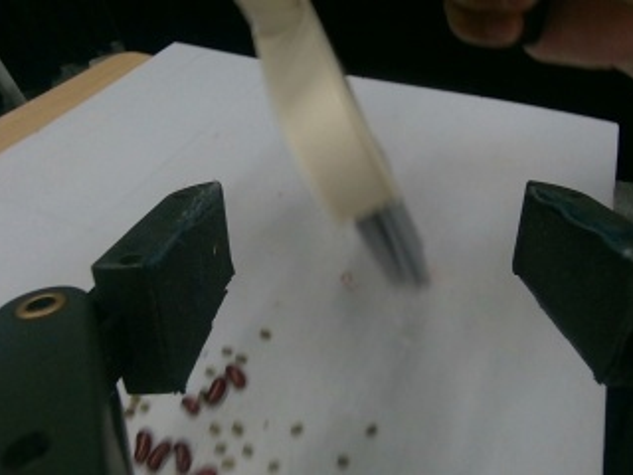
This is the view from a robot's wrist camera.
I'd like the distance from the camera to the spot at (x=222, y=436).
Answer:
21.4 cm
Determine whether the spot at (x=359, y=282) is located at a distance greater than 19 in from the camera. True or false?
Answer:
False
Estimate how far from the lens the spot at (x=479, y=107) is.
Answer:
40.2 cm
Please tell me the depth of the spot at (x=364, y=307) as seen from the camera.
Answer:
25.8 cm
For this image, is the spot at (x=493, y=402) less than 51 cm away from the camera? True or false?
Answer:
True
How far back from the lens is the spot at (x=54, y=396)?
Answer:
5.6 cm
